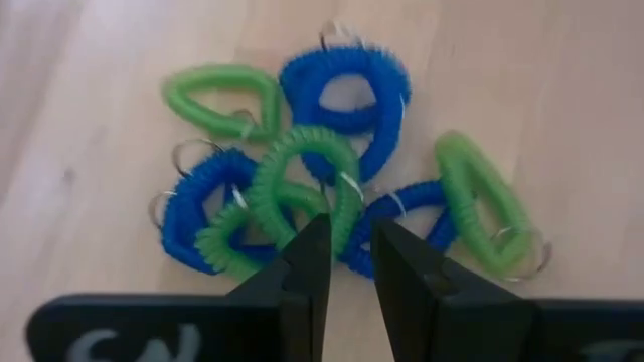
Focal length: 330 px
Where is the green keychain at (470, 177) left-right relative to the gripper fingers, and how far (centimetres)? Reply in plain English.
Measured sideways from the fingers, the position of the green keychain at (470, 177) is 5.3 centimetres right.

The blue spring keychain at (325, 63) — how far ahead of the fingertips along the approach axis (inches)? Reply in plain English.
The approach-axis offset between the TCP and the blue spring keychain at (325, 63) is 2.0 inches.

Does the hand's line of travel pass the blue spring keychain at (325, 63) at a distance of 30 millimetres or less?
No

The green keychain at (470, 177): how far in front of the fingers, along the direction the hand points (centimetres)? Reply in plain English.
Measured along the approach axis, the fingertips are short of the green keychain at (470, 177) by 3.5 centimetres.

